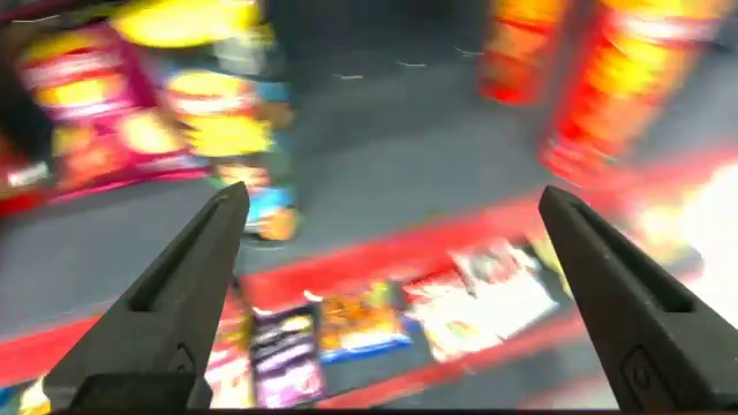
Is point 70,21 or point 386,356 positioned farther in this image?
point 386,356

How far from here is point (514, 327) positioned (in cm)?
71.7

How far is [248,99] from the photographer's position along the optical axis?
25.4 cm

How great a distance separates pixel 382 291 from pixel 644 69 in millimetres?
556

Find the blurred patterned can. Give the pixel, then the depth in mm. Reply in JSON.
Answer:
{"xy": [231, 137], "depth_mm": 263}

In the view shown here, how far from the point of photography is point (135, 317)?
0.250 feet

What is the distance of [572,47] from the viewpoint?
55.6cm

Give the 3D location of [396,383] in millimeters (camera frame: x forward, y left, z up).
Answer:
(678, -51, -305)

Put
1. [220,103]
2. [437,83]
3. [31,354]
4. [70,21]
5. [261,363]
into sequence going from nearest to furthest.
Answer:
[220,103] → [31,354] → [70,21] → [437,83] → [261,363]

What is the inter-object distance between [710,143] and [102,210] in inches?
26.46

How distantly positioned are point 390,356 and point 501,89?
0.491 metres

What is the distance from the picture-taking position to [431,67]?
0.568 meters

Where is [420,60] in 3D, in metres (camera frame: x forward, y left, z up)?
(0.579, -0.081, 0.240)

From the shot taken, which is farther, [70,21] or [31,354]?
[70,21]

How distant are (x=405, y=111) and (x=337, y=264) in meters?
0.246

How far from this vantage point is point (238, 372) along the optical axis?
668mm

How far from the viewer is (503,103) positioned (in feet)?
1.595

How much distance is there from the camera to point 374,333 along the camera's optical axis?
27.25 inches
